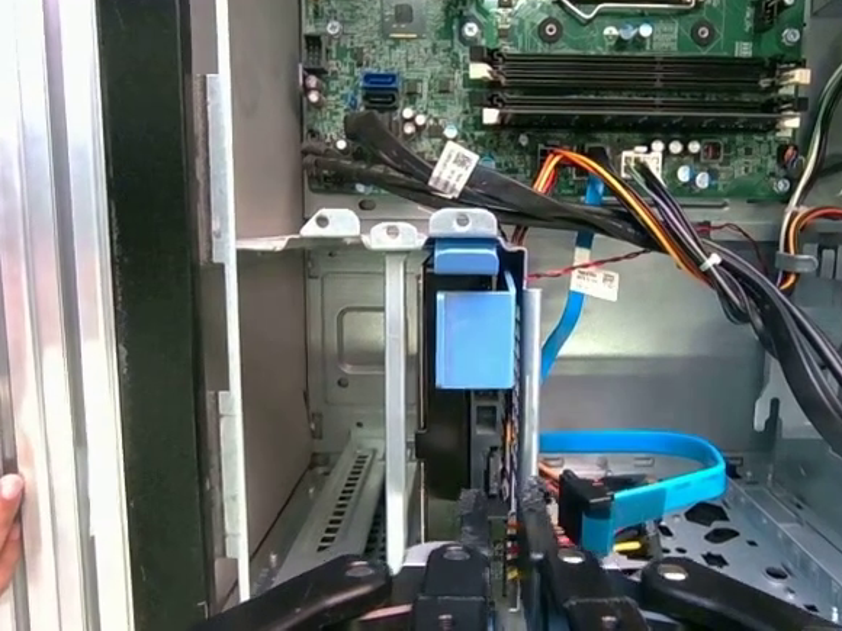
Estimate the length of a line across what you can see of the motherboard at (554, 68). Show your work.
Physical size ≈ 23.5 cm
Endpoints: (304, 68), (804, 68)
Size in the image = 804 - 304 = 500 px
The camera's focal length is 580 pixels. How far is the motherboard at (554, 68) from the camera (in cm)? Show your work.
Distance = focal length · physical size / size in the image = 580 · 23.5 / 500 = 27.3 cm
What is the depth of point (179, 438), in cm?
13.7
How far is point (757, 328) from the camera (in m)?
0.230
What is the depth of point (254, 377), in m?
0.223
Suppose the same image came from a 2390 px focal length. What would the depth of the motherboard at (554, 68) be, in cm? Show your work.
Distance = focal length · physical size / size in the image = 2390 · 23.5 / 500 = 112.3 cm
